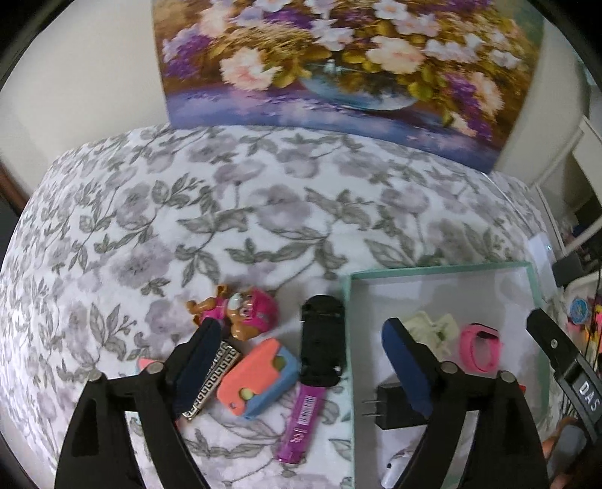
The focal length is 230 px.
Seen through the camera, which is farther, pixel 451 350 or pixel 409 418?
pixel 451 350

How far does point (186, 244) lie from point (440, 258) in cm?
28.3

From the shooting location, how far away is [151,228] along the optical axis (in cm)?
23.4

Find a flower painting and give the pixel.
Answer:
[339,60]

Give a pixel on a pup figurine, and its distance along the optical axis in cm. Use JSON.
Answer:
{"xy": [241, 312], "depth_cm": 17.3}

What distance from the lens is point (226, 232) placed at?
0.765 ft

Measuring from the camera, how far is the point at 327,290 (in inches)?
8.37

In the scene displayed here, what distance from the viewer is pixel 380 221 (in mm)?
245

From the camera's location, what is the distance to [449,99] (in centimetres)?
22.6

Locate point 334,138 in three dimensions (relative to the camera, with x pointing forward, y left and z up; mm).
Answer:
(306, -51, 177)

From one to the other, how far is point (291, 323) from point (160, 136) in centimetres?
38.2

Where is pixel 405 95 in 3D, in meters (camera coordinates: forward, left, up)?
(0.244, -0.151, 0.233)

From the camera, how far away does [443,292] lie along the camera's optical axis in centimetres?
21.2

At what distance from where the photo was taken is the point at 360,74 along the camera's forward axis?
9.14 inches

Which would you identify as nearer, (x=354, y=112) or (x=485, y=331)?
(x=485, y=331)

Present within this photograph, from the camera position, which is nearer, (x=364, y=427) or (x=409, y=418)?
(x=409, y=418)

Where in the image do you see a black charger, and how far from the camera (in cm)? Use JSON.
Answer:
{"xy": [393, 408], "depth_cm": 14.3}

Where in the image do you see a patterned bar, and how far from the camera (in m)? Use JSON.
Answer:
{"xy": [213, 380], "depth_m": 0.161}

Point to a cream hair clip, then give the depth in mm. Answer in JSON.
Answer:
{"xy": [433, 329], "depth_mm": 156}

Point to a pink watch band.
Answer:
(480,350)

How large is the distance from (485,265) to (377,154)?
0.689ft

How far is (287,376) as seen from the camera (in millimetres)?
163

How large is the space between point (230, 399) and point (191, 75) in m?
0.41
